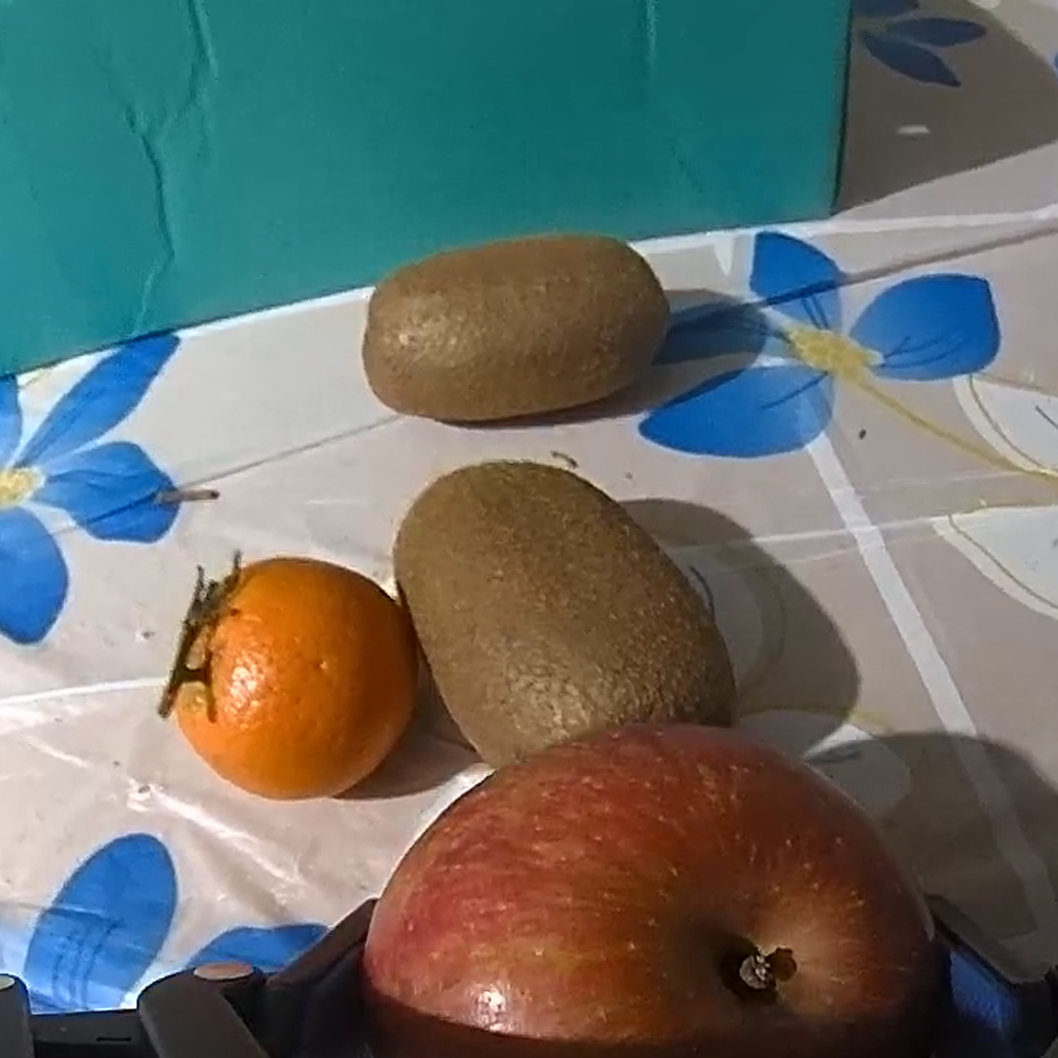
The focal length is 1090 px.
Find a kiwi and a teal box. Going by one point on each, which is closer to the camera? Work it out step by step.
Kiwi: pixel (554, 621), depth ≈ 16.5 cm
Teal box: pixel (279, 51), depth ≈ 21.1 cm
Compare the depths: 16.5 < 21.1
Closer to the camera: kiwi
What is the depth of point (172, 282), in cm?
25.4
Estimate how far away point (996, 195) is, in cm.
29.9
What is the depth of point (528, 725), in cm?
16.2
